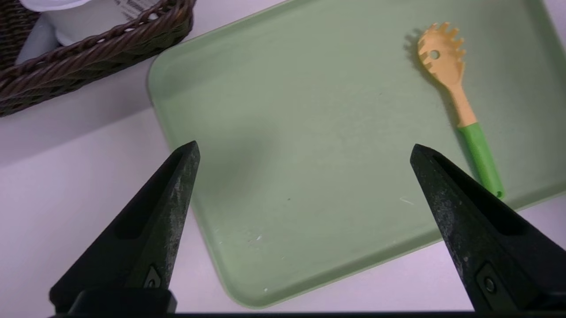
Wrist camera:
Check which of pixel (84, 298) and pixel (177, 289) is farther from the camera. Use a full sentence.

Of pixel (84, 298) and pixel (177, 289), the one with the larger depth is pixel (177, 289).

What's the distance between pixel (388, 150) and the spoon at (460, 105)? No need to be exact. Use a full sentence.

Taking depth into account, pixel (388, 150) and the spoon at (460, 105) are 8 cm apart.

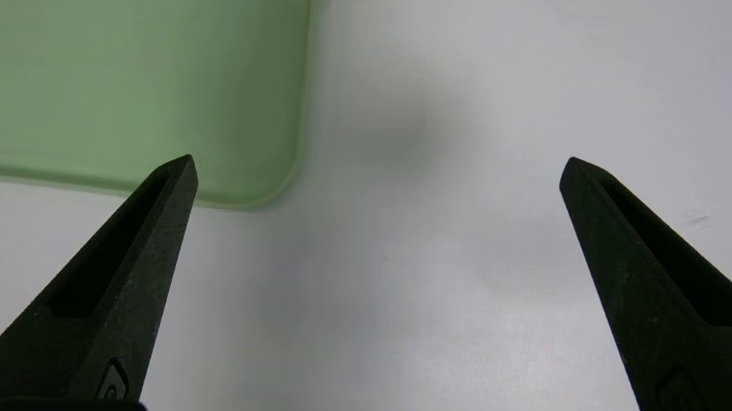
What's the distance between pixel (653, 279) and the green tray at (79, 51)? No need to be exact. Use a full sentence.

Taking depth into account, pixel (653, 279) and the green tray at (79, 51) are 30 cm apart.

